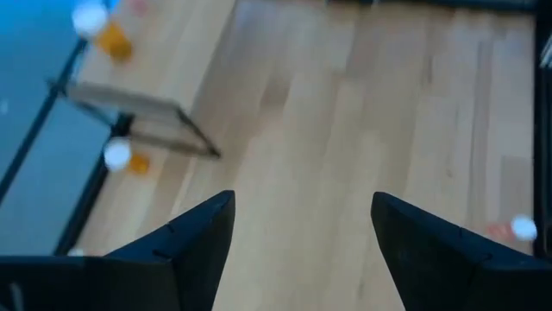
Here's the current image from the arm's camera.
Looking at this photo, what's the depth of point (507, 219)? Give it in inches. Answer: Approx. 16.7 in
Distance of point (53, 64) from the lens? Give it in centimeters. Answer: Approx. 170.6 cm
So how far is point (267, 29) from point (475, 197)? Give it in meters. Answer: Approx. 0.499 m
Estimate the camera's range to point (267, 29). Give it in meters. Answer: Approx. 0.592 m
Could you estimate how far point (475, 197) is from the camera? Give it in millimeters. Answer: Approx. 440 mm
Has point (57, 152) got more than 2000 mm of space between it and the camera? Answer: No
